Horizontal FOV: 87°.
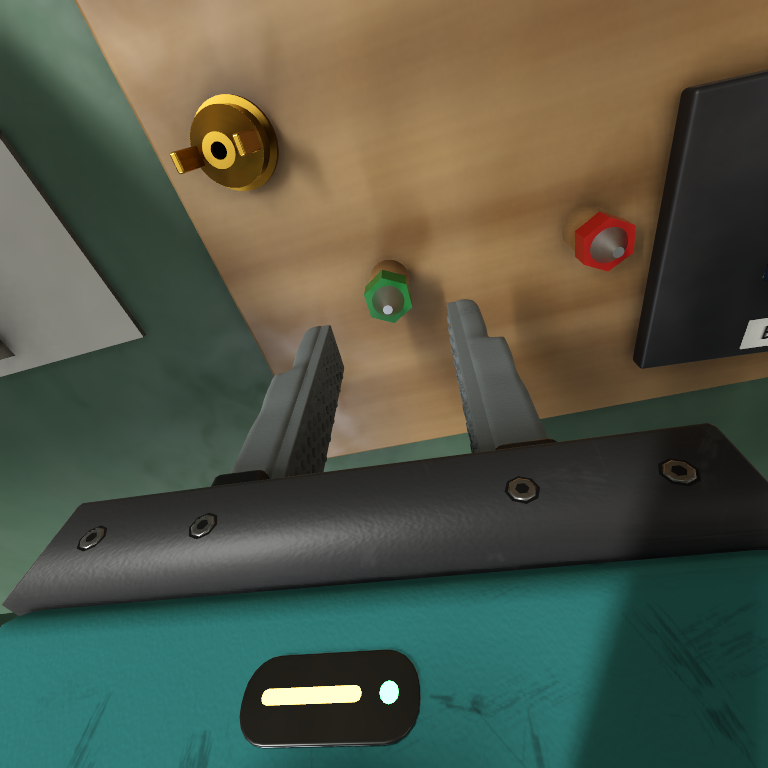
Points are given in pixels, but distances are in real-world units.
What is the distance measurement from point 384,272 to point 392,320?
0.83 inches

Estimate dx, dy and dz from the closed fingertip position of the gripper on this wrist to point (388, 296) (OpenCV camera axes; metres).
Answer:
(-0.001, -0.019, 0.017)

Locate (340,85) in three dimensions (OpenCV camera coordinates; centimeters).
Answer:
(-1.6, -11.3, 15.3)

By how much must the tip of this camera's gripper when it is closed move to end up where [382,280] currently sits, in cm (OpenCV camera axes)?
(-0.4, -2.6, 1.8)

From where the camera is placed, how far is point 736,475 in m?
0.05

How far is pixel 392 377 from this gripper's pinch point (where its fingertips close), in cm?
8.0

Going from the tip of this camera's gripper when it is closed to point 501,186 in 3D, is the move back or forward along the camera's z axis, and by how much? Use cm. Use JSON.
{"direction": "forward", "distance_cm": 2.0}

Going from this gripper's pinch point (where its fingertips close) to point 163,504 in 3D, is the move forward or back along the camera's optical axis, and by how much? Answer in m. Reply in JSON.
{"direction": "back", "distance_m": 0.080}

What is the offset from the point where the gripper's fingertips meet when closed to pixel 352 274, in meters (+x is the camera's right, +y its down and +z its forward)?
(-0.018, -0.035, 0.044)

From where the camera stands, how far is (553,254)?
0.614 feet

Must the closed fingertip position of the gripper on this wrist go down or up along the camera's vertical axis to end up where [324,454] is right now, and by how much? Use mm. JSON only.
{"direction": "down", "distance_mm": 38}

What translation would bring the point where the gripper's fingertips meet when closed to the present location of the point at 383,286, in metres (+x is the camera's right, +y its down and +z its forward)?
(-0.003, -0.024, 0.020)

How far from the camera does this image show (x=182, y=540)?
64 mm

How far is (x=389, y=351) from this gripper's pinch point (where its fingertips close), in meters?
0.07

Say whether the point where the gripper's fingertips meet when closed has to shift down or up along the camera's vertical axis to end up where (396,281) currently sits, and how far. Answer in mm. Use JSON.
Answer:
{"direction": "up", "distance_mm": 26}

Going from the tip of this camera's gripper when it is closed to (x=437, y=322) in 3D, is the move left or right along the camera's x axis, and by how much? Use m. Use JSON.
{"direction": "right", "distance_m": 0.024}

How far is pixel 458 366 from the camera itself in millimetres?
122

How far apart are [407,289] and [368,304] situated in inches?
0.72

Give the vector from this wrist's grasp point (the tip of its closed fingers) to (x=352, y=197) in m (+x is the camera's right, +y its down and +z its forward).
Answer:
(-0.017, -0.063, 0.024)

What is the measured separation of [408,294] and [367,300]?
0.059 ft
